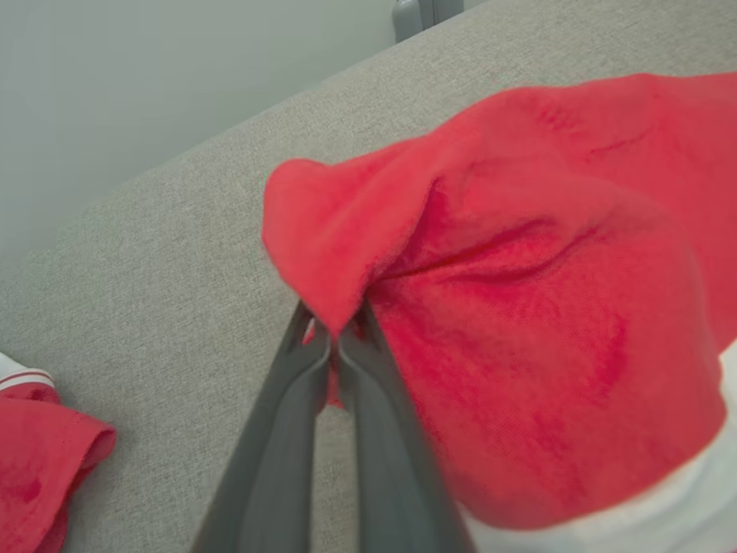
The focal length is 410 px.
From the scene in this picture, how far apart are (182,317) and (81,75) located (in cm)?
43.7

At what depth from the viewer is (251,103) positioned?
1.890ft

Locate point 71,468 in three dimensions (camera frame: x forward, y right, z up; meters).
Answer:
(0.160, -0.128, -0.084)

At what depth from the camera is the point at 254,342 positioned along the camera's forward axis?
0.664 feet

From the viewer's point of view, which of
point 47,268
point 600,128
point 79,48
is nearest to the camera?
point 600,128

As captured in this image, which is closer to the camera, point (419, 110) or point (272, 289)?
point (272, 289)

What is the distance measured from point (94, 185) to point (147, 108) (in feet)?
0.507

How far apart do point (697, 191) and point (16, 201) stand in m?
0.750

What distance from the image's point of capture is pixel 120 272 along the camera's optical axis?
250 millimetres

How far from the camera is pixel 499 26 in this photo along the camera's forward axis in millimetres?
292

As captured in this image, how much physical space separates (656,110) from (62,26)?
0.561 metres

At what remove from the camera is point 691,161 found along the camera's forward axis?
0.579 feet

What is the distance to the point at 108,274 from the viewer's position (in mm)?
252

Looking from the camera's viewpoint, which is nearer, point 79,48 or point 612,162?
point 612,162

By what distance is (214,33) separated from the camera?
48.4cm

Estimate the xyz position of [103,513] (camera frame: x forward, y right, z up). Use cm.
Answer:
(17.8, -12.6, -11.4)

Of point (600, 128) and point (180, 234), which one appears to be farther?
point (180, 234)

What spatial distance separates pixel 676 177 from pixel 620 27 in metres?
0.144

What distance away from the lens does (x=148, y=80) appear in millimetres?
491

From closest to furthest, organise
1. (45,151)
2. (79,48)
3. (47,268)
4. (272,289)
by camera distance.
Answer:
(272,289)
(47,268)
(79,48)
(45,151)

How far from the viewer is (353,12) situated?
1.764 feet

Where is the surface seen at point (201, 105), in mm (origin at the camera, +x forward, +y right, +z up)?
(546, -236, 243)

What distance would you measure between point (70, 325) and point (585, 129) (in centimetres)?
30.0
